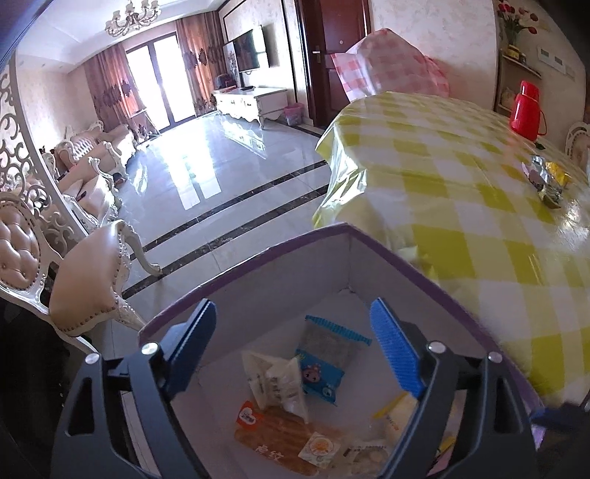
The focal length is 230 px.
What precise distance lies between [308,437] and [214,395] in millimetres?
121

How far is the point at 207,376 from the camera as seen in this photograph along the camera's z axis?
8.93 inches

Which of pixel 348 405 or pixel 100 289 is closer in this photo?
pixel 348 405

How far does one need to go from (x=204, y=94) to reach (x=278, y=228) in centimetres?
431.7

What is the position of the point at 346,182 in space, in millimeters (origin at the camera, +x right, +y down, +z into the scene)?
(69, -81, 288)

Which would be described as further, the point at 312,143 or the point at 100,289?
the point at 312,143

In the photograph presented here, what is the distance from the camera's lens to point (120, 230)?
2.860 feet

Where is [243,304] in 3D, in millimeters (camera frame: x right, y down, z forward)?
(-51, 63, 223)

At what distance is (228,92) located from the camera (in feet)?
10.655

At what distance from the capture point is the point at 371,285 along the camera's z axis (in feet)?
0.812

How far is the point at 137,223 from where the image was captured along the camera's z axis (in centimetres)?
166.6

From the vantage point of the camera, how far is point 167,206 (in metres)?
1.777

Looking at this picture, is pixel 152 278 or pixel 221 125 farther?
pixel 221 125

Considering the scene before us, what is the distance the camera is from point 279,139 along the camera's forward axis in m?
2.441

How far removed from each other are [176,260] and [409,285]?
1409 millimetres

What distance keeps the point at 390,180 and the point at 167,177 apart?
2.573 m

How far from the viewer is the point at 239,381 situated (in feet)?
0.711
